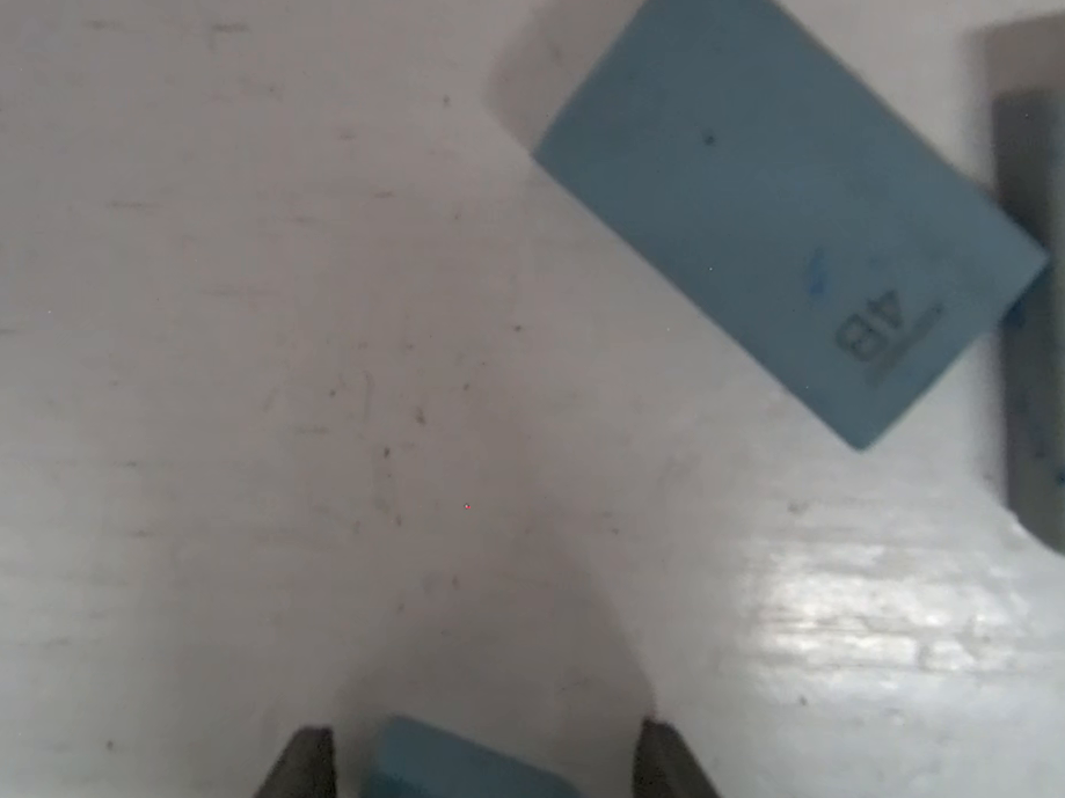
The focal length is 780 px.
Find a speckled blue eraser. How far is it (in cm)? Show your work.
Pixel: (723, 144)
Opposite edges: (614, 42), (958, 354)
Apparent span = √((958 − 614)² + (354 − 42)²) = 464 px
Actual span ≈ 4.2 cm
Depth = focal length × actual span ÷ apparent span = 780 × 4.2 ÷ 464 = 7.1 cm
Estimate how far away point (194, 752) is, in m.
0.101
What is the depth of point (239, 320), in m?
0.089
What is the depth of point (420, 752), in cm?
9.5
